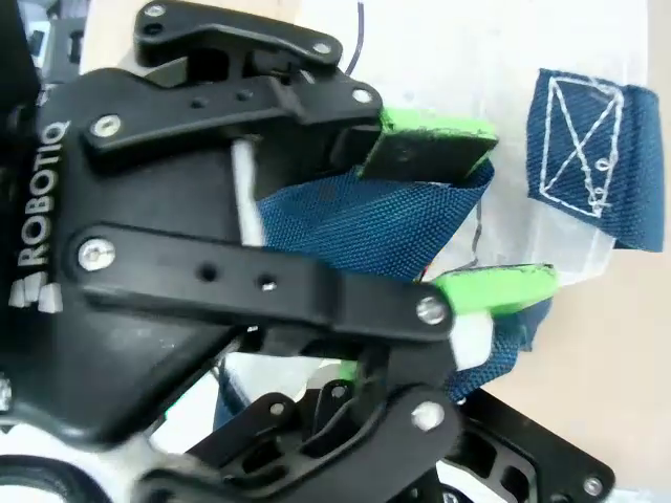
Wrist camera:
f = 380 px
The estimated depth of pixel 101,208 from the camera is 0.06 metres.
The distance from the camera to pixel 91,135 is 0.06 metres.
The camera's distance to pixel 157,173 comes out to 0.07 metres.
